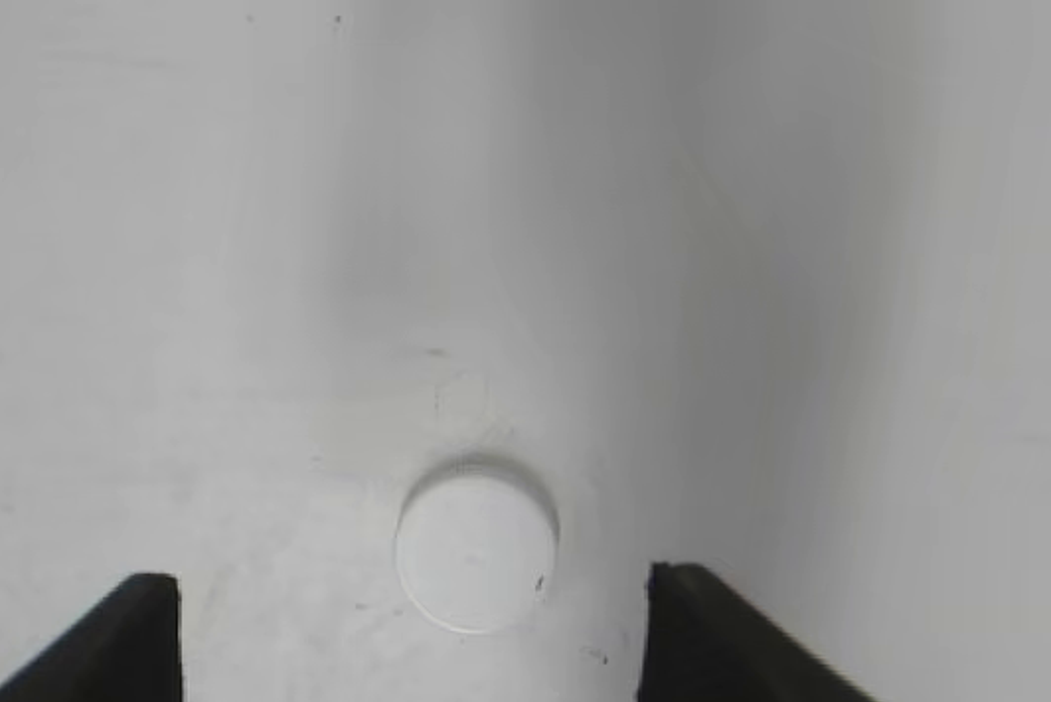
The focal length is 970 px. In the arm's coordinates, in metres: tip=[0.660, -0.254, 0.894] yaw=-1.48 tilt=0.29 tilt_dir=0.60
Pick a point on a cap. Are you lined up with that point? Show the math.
Cap: at (477, 548)
Where the gripper would land: (469, 475)
Gap right in the picture ≈ 0.001 m
Gap up in the picture ≈ -0.017 m
Picture right, in the arm's axes = (cos(yaw), sin(yaw)) = (cos(-1.48), sin(-1.48)) = (0.091, -0.996)
Picture up, in the arm's axes = (-sin(yaw), cos(yaw)) = (0.996, 0.091)
Move = gap right × picture right + gap up × picture up = 0.001 × (0.091, -0.996) + (-0.017) × (0.996, 0.091) = (-0.017, -0.003) m
New position = tip + move = (0.660, -0.254) + (-0.017, -0.003) = (0.643, -0.257) m
Distance to move = √((-0.017)² + (-0.003)²) = 0.017 m
Lined up (within 0.02 m)? 0.017 < 0.02, so yes
